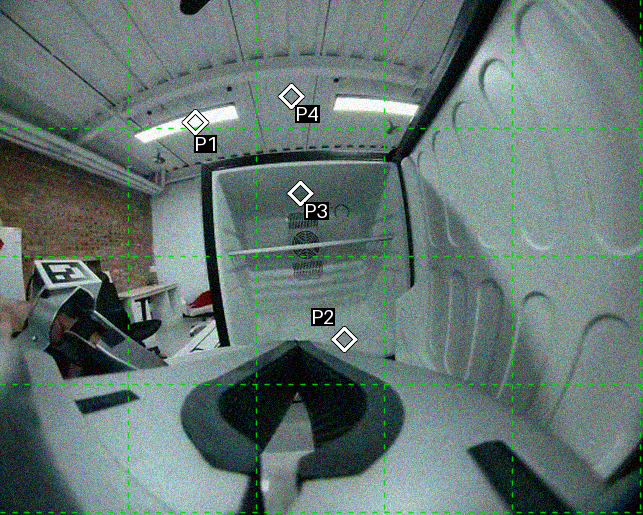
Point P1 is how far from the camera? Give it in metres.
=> 1.38
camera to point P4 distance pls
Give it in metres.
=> 1.78
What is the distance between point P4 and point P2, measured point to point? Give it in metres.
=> 2.62
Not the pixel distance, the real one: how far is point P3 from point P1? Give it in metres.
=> 2.03
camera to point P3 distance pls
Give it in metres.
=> 0.45
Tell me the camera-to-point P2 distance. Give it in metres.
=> 0.45
